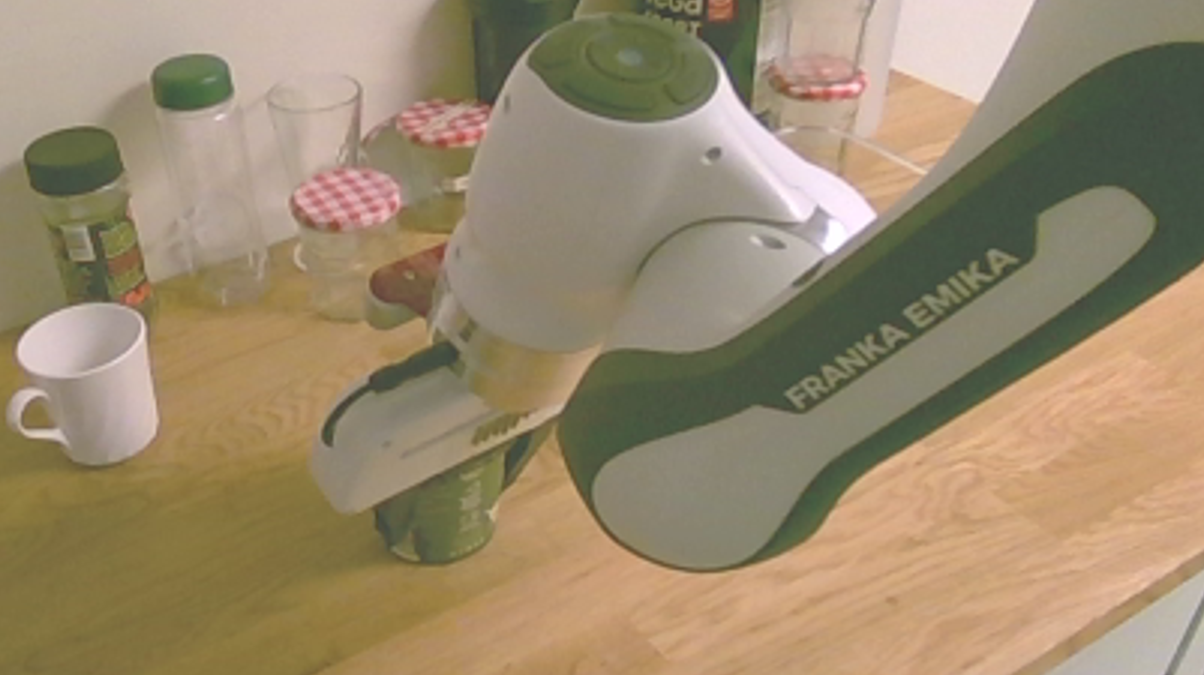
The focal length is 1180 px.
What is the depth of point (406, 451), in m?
0.571
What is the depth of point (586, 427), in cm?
42.0
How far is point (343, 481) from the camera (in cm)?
56.7
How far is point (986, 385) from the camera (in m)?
0.346
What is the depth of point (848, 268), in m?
0.345
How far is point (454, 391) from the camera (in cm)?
55.4
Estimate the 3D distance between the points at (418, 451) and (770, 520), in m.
0.211
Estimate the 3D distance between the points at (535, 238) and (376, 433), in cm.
12.7
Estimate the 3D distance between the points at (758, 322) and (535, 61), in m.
0.142
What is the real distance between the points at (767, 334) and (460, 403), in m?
0.214
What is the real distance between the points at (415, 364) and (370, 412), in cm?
3.0
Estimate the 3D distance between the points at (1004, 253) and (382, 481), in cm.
32.7
